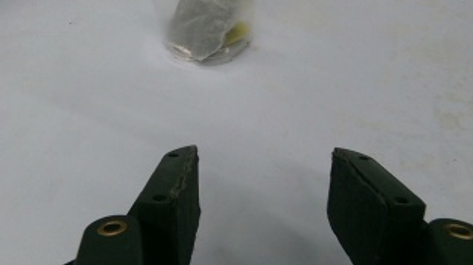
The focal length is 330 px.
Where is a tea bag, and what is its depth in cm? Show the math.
Position in the image: (210, 26)
Edge pixels: (170, 22), (250, 22)
Span in the image = 250 − 170 = 80 px
True span ≈ 4.2 cm
Depth = focal length × true span ÷ span in the image = 330 × 4.2 ÷ 80 = 17.3 cm
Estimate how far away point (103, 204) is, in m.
0.129
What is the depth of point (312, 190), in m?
0.133
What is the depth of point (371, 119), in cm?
15.3
